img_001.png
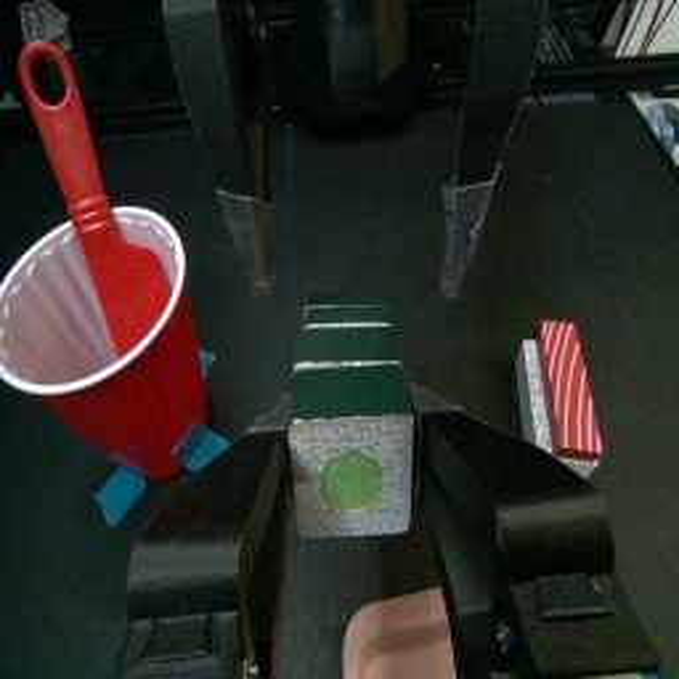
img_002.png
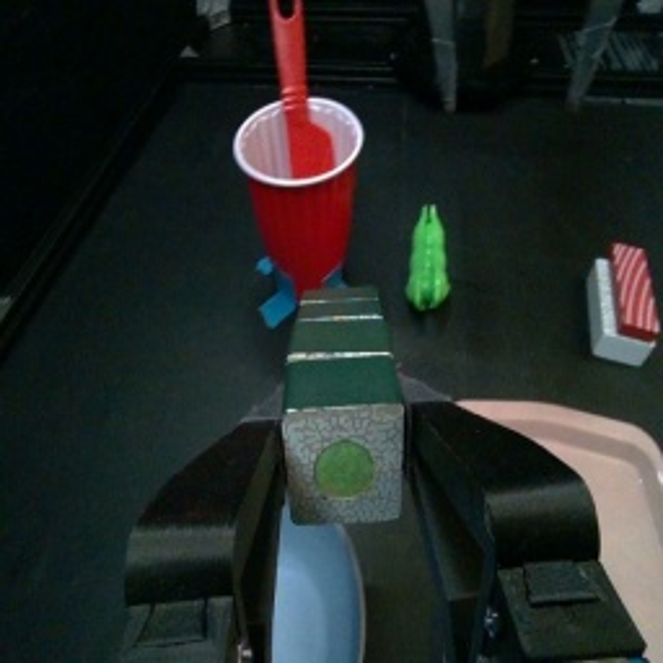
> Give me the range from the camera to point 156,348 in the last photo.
36.5 cm
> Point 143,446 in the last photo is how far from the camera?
31.7 cm
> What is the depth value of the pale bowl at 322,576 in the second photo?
24.8 cm
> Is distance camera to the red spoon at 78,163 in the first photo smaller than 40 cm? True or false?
true
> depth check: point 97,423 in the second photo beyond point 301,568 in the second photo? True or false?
true
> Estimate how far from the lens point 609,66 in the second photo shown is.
57.0 cm
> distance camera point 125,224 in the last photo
45.5 cm
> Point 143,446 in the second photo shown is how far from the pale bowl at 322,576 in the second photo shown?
16.4 cm
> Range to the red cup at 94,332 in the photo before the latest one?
25.9 cm
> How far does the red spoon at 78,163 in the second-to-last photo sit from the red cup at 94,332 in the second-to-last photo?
8.0 cm
